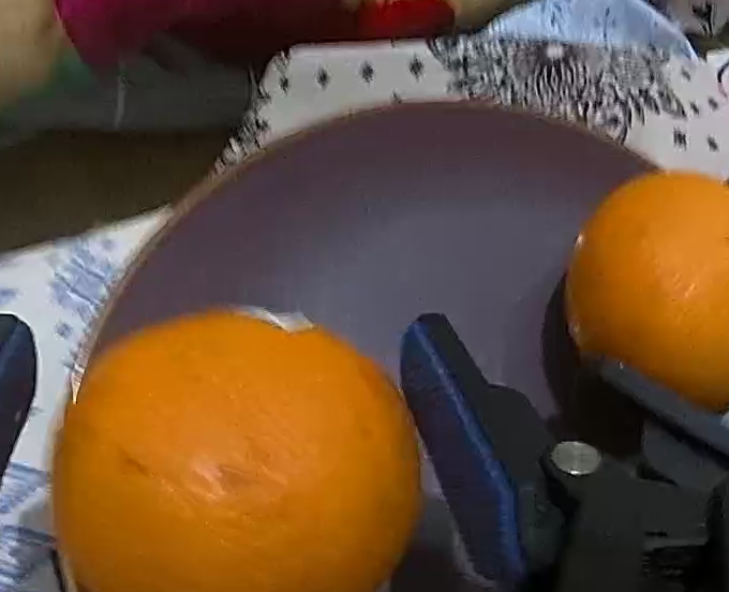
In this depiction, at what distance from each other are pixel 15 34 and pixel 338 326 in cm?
20.2

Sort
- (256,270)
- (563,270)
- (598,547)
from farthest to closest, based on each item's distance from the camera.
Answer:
(563,270) → (256,270) → (598,547)

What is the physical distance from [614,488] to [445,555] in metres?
0.076

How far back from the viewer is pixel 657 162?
0.204 m

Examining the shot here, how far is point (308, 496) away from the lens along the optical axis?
90 mm

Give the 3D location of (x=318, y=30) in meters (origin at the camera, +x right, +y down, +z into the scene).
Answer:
(-0.021, -0.136, 0.321)

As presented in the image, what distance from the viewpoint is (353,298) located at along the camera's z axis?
16.9cm

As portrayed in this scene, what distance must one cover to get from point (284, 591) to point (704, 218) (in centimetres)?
11.9

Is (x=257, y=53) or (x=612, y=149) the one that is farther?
(x=257, y=53)

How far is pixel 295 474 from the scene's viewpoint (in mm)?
90

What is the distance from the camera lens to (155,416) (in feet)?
0.306

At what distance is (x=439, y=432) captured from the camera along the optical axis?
0.106m

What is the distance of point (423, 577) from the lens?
147 mm

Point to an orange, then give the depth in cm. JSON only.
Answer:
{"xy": [236, 479], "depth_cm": 8.8}

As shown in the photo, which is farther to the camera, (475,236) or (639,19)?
(639,19)

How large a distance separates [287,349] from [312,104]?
0.635ft

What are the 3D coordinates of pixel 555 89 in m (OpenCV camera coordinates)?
(0.070, -0.069, 0.220)

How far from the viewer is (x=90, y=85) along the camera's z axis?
0.929 feet
